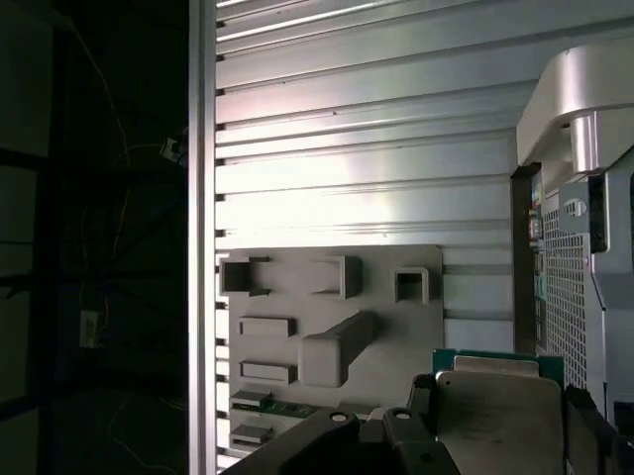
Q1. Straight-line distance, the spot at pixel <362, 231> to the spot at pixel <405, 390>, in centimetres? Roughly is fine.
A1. 14 cm

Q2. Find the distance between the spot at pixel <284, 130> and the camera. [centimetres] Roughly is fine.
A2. 38 cm

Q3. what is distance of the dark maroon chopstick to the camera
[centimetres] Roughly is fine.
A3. Dark maroon chopstick not found

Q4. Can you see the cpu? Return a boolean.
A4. True

